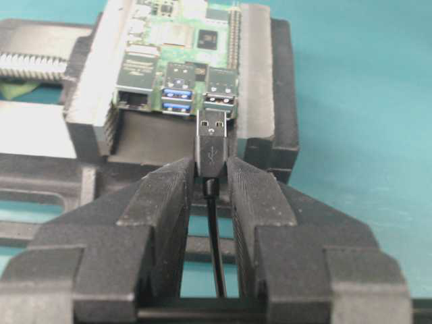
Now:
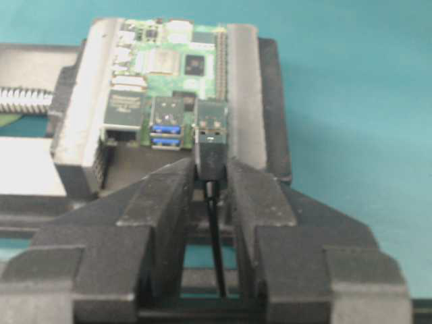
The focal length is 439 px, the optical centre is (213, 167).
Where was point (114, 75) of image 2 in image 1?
[128, 44]
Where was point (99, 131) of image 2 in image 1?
[111, 94]
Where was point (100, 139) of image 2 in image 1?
[112, 102]
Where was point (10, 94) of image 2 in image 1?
[26, 59]
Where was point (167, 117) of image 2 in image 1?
[178, 81]
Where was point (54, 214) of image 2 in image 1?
[64, 178]
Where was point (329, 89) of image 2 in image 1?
[339, 76]
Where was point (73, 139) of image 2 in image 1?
[85, 101]
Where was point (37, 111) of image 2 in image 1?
[52, 77]
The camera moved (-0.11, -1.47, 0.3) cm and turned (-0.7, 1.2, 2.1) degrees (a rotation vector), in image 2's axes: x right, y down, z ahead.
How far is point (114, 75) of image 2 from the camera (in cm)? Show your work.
In image 1: (128, 44)
Lens distortion: small
With the camera's turn undone = (128, 44) rotated by (0.7, -1.2, -2.1) degrees = (114, 41)
Parallax in y = 41 - 75 = -34 px
Pixels from centre = 41 - 167 = -126 px
Depth = (focal length * move down - pixels from centre * move ahead) / parallax = (439 * (-1.47) - (-126) * 0.3) / (-34) = (-645.33 - (-37.8)) / (-34) = -607.53 / (-34) = 17.9 cm
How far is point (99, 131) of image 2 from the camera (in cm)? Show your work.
In image 1: (111, 94)
Lens distortion: small
With the camera's turn undone = (111, 94) rotated by (0.7, -1.2, -2.1) degrees = (98, 92)
Parallax in y = 92 - 131 = -39 px
Pixels from centre = 92 - 167 = -75 px
Depth = (focal length * move down - pixels from centre * move ahead) / parallax = (439 * (-1.47) - (-75) * 0.3) / (-39) = (-645.33 - (-22.5)) / (-39) = -622.83 / (-39) = 16.0 cm
